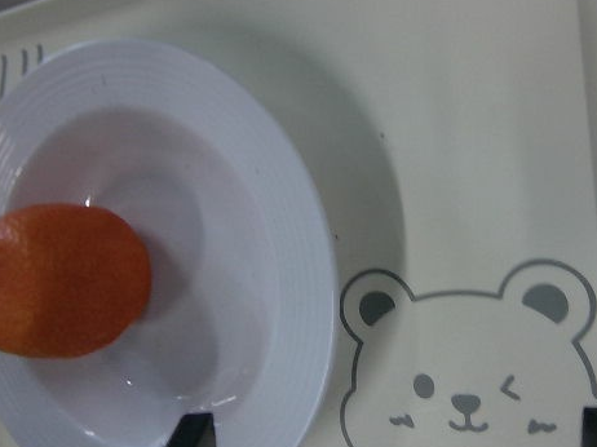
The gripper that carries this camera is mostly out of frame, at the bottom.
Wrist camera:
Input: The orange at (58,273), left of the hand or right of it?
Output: left
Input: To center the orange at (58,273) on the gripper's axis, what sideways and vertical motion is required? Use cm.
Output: left by 13.2, up by 2.4
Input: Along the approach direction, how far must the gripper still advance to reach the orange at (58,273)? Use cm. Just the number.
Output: 8.8
